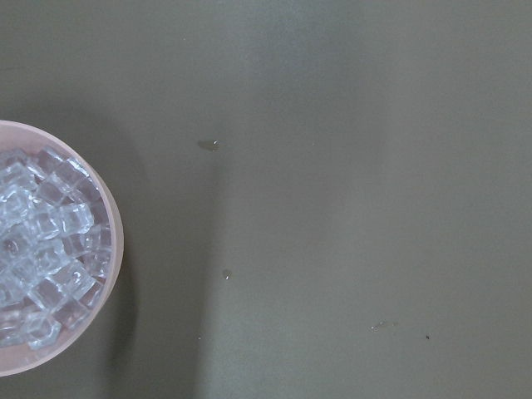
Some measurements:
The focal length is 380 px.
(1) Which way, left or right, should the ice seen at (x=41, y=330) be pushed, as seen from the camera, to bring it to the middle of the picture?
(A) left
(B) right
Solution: (B) right
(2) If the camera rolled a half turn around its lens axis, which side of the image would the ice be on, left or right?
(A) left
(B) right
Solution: (B) right
